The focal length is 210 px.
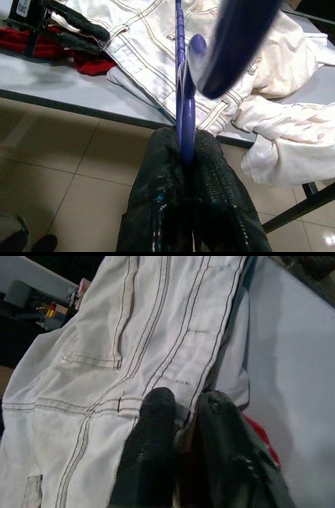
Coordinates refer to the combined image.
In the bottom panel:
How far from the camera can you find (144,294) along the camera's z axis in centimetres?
19.1

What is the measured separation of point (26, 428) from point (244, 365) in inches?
9.79

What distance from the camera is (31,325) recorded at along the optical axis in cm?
90.6

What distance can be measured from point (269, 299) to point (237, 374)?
5.8cm

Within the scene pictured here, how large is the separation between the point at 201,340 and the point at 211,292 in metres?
0.038

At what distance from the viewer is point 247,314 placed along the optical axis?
0.475ft

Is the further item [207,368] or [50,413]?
[50,413]

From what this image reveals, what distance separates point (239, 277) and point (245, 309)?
22 mm

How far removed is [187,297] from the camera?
0.157 m

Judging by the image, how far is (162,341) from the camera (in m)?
0.159

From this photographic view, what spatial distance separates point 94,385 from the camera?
0.610ft

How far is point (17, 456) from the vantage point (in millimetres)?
252

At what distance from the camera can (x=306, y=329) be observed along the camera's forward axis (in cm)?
11.7

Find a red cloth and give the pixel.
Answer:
[262, 436]

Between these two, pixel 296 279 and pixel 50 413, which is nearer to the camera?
pixel 296 279

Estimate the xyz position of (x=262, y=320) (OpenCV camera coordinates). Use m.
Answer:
(0.061, -0.041, 0.140)

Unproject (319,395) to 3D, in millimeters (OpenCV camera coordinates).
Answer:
(73, 6, 102)

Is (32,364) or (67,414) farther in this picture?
(32,364)
